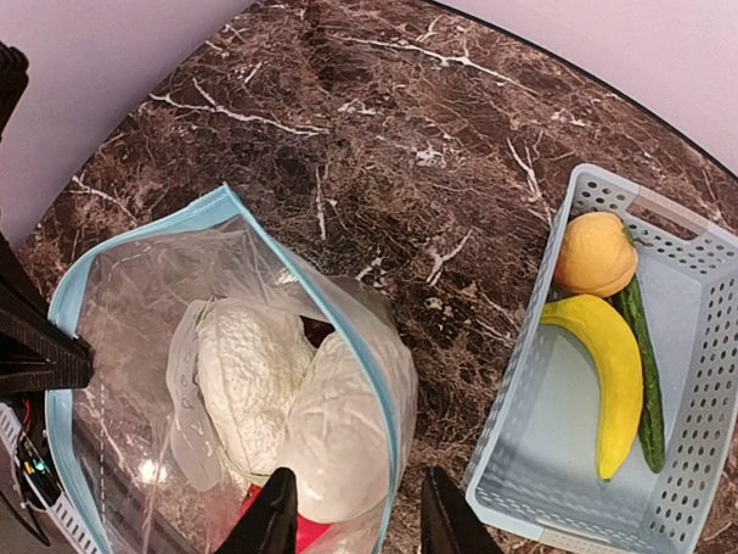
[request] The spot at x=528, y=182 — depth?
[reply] 16.1 in, roughly.
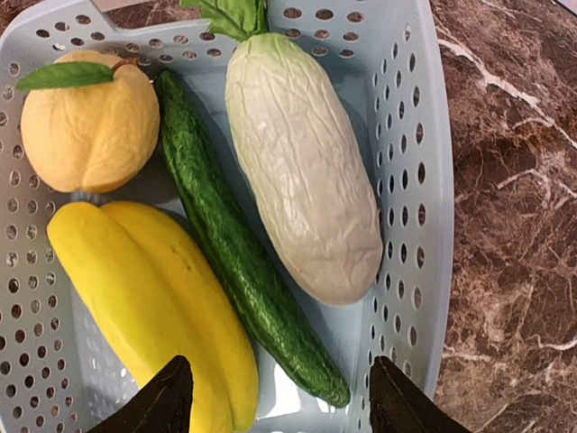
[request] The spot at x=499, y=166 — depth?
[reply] 6.7 in, roughly.
